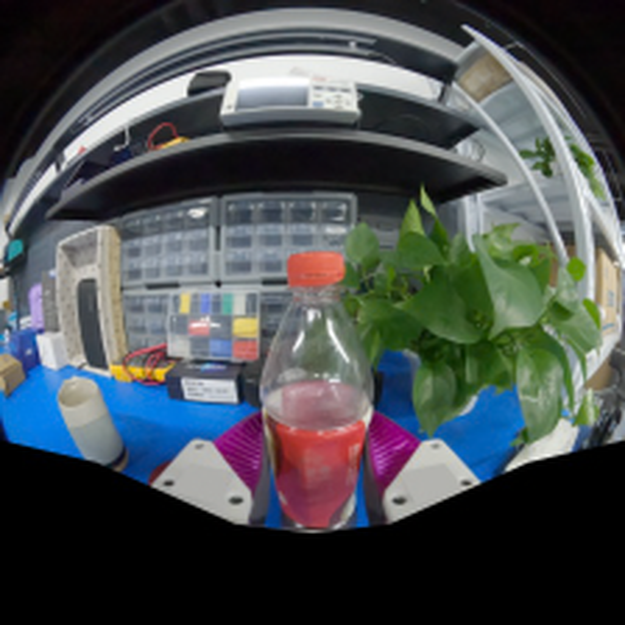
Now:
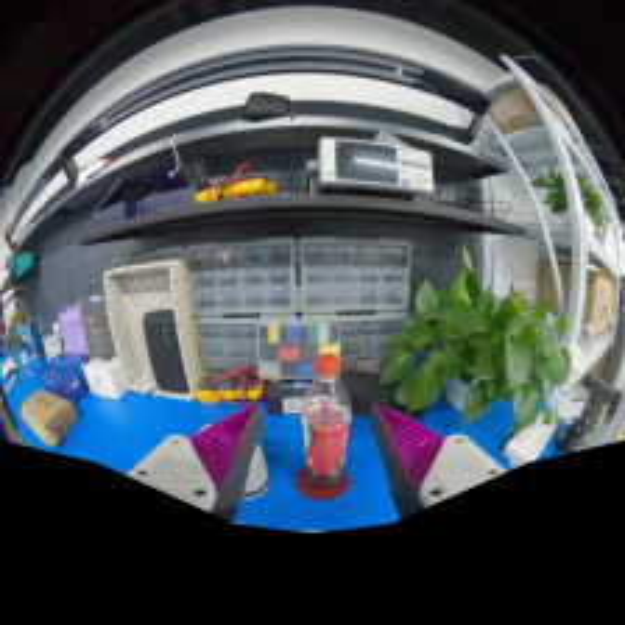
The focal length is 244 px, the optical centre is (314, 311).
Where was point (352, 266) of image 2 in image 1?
[281, 224]
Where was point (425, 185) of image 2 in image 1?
[345, 107]
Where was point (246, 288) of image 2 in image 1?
[168, 255]
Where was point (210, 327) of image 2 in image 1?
[135, 300]
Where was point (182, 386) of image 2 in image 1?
[102, 360]
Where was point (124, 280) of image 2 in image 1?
[74, 253]
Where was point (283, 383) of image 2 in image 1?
[192, 363]
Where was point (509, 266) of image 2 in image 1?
hidden
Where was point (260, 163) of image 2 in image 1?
hidden
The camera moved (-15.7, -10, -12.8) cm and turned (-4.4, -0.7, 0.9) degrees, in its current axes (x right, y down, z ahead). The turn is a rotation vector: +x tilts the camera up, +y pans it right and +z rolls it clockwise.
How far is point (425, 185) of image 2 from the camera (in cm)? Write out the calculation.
In image 1: (345, 107)
Lens distortion: too large to triangulate
Depth by eye ≈ 36.7 cm
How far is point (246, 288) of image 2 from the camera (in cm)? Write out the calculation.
In image 1: (168, 255)
Lens distortion: too large to triangulate
Depth by eye ≈ 58.5 cm
